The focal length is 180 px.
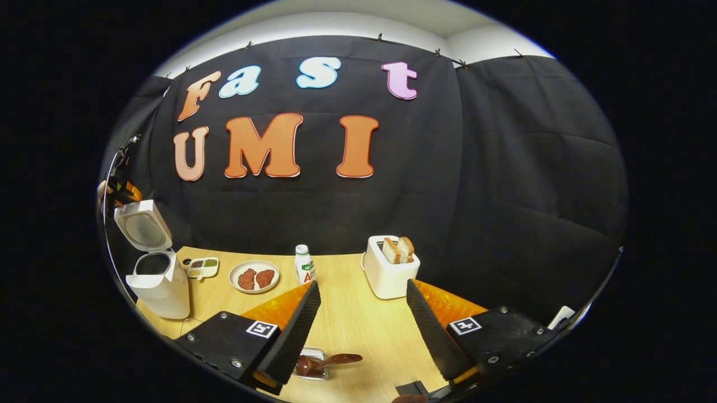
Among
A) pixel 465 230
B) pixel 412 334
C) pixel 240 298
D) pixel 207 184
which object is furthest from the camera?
pixel 465 230

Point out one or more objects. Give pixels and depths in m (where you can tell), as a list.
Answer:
- clear holder [320,375]
- white toaster [391,267]: 0.424 m
- white rice cooker [159,283]
- wooden table [347,318]: 0.429 m
- plate [253,277]: 0.525 m
- dark wooden spoon [335,359]

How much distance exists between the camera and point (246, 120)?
57.3cm

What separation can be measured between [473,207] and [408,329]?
72.2 centimetres

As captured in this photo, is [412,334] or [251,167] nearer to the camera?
[412,334]

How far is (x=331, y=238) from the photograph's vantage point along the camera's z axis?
825 mm

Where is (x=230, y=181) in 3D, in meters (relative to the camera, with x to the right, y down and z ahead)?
(-0.561, -0.125, 0.642)

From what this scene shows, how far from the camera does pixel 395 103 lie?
68.8 cm

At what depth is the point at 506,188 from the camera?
619mm

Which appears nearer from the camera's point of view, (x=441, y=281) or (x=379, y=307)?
(x=379, y=307)

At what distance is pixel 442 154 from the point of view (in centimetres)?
81.7

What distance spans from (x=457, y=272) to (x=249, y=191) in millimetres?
1139

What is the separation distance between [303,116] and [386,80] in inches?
17.09

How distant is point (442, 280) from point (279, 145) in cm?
116.7

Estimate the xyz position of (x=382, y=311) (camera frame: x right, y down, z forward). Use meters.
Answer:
(0.075, 0.364, 0.459)

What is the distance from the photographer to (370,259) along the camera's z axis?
21.01 inches

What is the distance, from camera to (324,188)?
0.75 meters

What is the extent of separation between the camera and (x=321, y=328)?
0.38m
